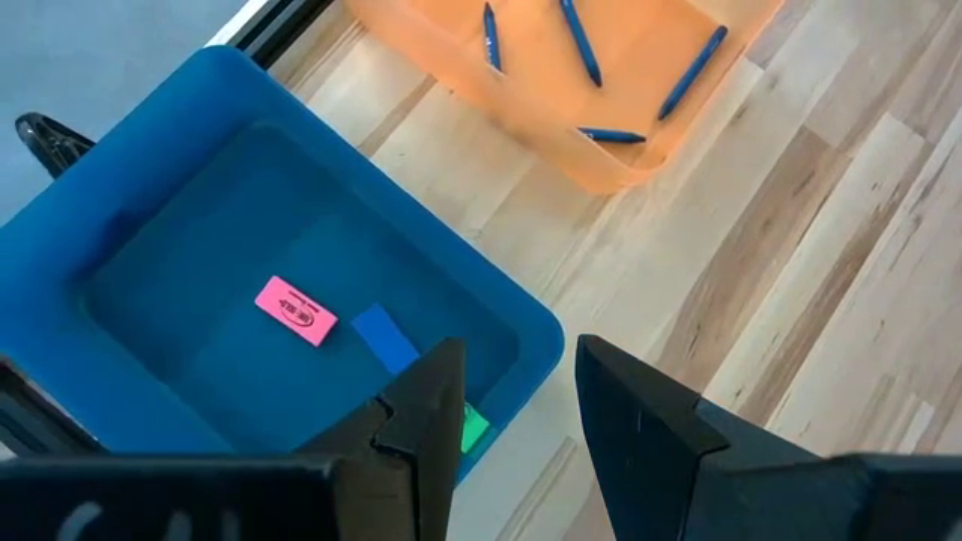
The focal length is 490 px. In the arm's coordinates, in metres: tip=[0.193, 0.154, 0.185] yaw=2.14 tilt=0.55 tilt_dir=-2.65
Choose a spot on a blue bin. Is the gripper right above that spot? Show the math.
Blue bin: at (224, 196)
Where the gripper would land: (486, 368)
Error right in the image ≈ -0.170 m
Error up in the image ≈ 0.110 m
Image right, in the arm's axes = (cos(yaw), sin(yaw)) = (cos(2.14), sin(2.14)) = (-0.539, 0.842)
Image up, in the arm's axes = (-sin(yaw), cos(yaw)) = (-0.842, -0.539)
Move = error right · image right + error up · image up = -0.170 · (-0.539, 0.842) + 0.110 · (-0.842, -0.539) = (-0.001, -0.202) m
New position = tip + move = (0.193, 0.154) + (-0.001, -0.202) = (0.192, -0.048) m
Length of the move = √((-0.001)² + (-0.202)²) = 0.202 m
Lined up (within 0.02 m)? 0.202 ≥ 0.02, so no
